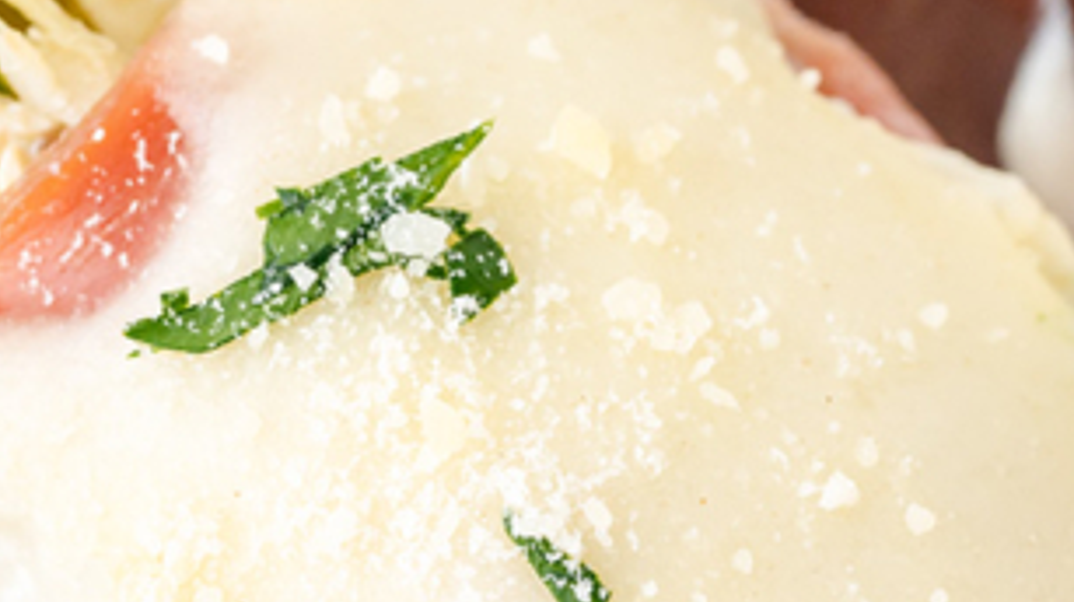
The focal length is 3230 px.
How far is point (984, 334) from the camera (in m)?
0.19
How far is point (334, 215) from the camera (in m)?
0.18
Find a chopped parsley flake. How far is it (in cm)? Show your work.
Position in the image: (348, 246)
Edges: (127, 330), (488, 131)
Size in the image = √((488 − 127)² + (330 − 131)²) = 412 px
Actual size ≈ 2.3 cm
Distance = focal length × actual size ÷ size in the image = 3230 × 2.3 ÷ 412 = 18.0 cm
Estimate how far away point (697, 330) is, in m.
0.18
